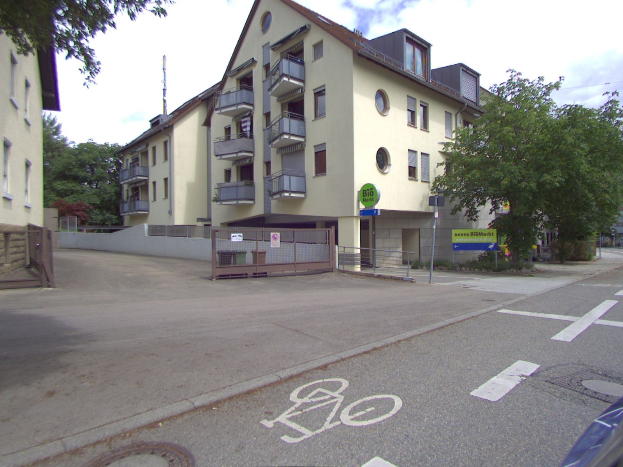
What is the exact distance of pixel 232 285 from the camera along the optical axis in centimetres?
1155

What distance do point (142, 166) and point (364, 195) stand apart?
2164 centimetres

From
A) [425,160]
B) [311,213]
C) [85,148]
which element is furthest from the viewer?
[85,148]

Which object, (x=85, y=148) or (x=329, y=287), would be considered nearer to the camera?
(x=329, y=287)

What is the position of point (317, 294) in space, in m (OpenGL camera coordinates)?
(0.14, -1.53, -10.20)

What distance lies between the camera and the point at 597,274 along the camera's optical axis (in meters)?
17.5

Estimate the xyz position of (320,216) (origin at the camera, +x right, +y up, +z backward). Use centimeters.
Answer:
(52, 100, -2294)

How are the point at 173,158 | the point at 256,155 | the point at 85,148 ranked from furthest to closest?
the point at 85,148 → the point at 173,158 → the point at 256,155

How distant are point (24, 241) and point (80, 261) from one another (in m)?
2.82

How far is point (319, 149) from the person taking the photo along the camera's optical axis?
62.8ft

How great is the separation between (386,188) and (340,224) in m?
2.99

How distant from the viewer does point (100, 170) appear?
34223 millimetres

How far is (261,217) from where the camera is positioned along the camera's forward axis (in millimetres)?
27977

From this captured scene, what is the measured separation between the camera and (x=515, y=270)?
18695 mm

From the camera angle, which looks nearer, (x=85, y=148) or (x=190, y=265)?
(x=190, y=265)

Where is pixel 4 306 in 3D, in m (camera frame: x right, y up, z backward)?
(-6.40, -1.46, -7.83)

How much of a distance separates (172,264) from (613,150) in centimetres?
2006

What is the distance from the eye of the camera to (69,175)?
35165 millimetres

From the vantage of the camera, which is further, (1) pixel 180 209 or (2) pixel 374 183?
(1) pixel 180 209

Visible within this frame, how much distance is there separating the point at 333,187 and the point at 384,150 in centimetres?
327

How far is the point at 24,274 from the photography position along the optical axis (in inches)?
477

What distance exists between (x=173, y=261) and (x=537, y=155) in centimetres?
1726

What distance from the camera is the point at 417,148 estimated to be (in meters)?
21.0
